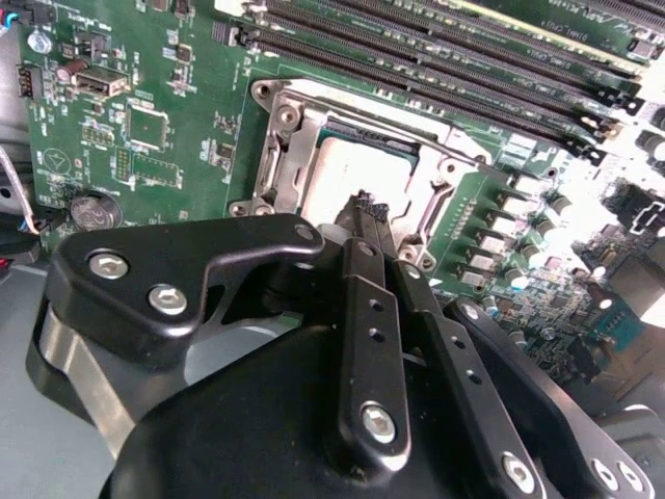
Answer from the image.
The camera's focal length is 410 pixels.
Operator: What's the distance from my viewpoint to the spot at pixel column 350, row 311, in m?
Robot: 0.087 m.
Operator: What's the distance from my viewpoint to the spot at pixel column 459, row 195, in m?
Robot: 0.183 m.
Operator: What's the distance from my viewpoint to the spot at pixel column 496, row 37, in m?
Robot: 0.147 m.
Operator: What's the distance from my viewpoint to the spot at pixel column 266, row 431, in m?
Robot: 0.062 m.
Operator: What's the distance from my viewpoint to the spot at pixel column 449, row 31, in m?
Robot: 0.146 m.
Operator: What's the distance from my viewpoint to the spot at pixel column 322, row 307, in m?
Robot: 0.111 m.
